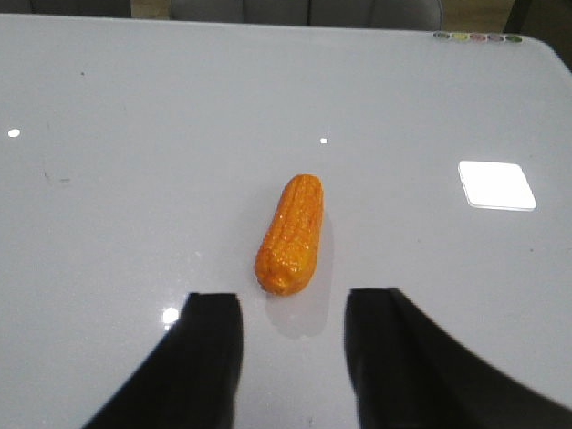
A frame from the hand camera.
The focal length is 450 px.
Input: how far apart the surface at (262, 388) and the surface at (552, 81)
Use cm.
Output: Best guess: 57.4 cm.
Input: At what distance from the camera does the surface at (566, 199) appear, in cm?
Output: Around 45.2 cm.
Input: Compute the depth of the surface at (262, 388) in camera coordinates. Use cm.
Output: 31.4 cm or so.
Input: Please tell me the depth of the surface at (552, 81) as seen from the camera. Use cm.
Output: It's 61.8 cm away.
